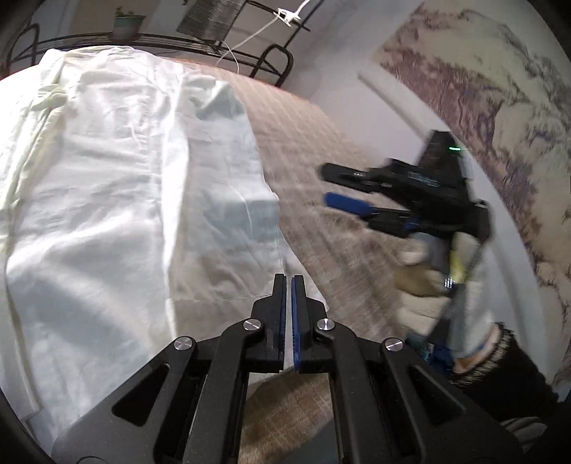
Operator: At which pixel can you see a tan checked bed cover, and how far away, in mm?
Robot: (331, 221), 277 mm
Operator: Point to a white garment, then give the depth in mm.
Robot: (125, 186), 146 mm
